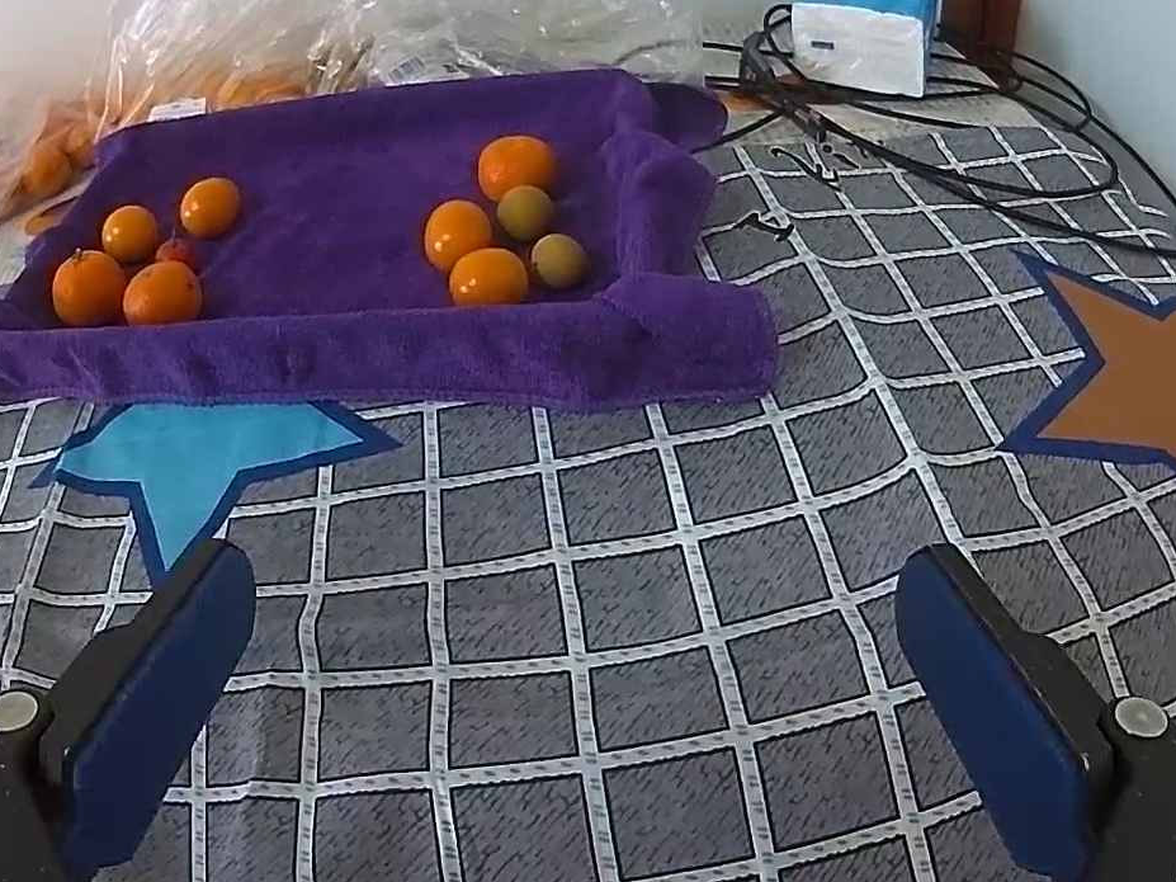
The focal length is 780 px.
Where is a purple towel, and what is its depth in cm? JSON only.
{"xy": [634, 340], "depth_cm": 28.6}
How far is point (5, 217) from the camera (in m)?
0.471
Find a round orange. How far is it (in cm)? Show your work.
Pixel: (508, 163)
Edge pixels: (477, 172), (555, 158)
Size in the image = sqrt((555 - 477)^2 + (172 - 158)^2) = 79 px
Real size: about 3.9 cm
Distance from the camera = focal length * real size / size in the image = 780 * 3.9 / 79 = 38.5 cm
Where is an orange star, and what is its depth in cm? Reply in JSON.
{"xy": [1163, 386], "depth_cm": 26.6}
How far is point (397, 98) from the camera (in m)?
0.445
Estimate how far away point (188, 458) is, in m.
0.297
